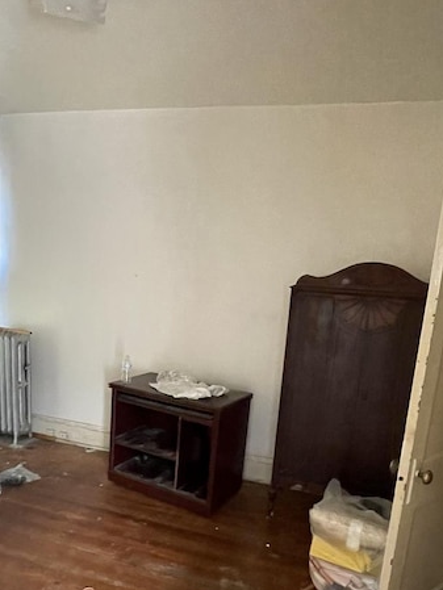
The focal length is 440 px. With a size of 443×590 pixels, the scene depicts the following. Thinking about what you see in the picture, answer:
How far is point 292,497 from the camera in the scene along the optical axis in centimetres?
288

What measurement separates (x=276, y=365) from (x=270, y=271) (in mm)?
662

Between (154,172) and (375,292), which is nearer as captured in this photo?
(375,292)

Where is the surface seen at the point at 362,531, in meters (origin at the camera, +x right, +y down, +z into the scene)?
(0.65, 1.11, 1.90)

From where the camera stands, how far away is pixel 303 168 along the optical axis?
310 cm

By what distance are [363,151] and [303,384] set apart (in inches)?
60.1

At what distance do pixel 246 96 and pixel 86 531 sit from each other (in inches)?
111

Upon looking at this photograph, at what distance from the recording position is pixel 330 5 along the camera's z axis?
2.09m

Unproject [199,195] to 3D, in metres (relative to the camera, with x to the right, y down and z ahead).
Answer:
(-0.16, -0.67, 3.30)

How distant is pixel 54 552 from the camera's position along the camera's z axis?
6.78 feet

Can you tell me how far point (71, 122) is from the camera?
3611mm

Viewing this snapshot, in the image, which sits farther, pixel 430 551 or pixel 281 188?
pixel 281 188

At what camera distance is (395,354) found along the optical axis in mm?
2495

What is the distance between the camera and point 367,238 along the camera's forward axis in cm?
298

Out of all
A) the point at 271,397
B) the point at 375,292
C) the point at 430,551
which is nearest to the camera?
the point at 430,551

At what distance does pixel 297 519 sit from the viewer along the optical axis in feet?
8.57

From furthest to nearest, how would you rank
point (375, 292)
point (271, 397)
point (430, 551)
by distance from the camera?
1. point (271, 397)
2. point (375, 292)
3. point (430, 551)

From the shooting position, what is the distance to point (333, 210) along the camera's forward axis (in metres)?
3.04

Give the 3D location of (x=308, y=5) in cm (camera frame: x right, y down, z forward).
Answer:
(36, -117, 209)

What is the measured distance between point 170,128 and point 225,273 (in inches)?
43.3

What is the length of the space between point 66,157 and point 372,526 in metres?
3.32

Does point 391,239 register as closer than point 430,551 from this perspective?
No

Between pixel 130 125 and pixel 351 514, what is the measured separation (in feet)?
9.80
